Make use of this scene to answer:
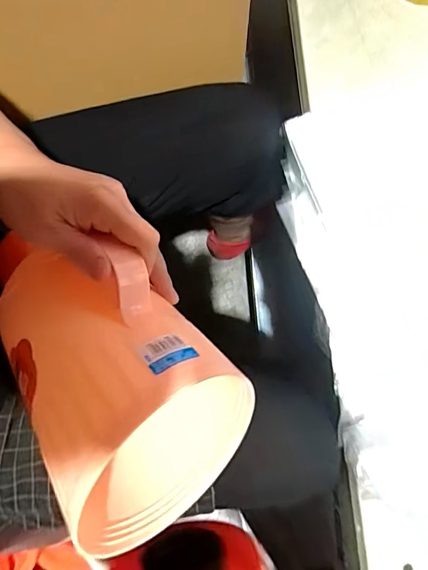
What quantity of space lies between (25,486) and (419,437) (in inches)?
14.49

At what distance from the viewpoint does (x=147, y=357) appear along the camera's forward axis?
0.252 m

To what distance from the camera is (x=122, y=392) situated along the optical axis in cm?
23.5

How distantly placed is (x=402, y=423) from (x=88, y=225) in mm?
353

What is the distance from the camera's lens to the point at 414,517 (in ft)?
1.479

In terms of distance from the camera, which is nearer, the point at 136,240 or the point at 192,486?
the point at 136,240

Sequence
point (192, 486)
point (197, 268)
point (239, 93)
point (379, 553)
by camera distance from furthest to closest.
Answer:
point (197, 268) > point (379, 553) > point (239, 93) > point (192, 486)

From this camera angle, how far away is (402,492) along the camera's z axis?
44.5 centimetres

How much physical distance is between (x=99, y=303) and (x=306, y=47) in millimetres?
370

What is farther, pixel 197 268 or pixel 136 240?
pixel 197 268

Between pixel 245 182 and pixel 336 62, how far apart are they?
173mm

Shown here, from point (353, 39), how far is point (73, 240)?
40.4cm

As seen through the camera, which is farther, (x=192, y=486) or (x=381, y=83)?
(x=381, y=83)

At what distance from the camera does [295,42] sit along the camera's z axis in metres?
0.393

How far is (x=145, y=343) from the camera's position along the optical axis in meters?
0.260

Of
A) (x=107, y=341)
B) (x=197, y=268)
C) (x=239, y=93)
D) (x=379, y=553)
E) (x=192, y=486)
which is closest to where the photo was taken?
(x=107, y=341)

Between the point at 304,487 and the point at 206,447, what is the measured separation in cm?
16.8

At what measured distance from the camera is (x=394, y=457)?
0.436m

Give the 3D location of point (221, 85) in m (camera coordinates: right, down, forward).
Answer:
(0.007, -0.222, 0.401)

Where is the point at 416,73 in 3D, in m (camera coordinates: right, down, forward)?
(0.233, -0.250, 0.439)

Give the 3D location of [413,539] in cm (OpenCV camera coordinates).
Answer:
(18.0, 22.2, 45.9)

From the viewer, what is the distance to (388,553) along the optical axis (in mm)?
457

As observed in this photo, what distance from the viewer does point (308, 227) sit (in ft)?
1.426
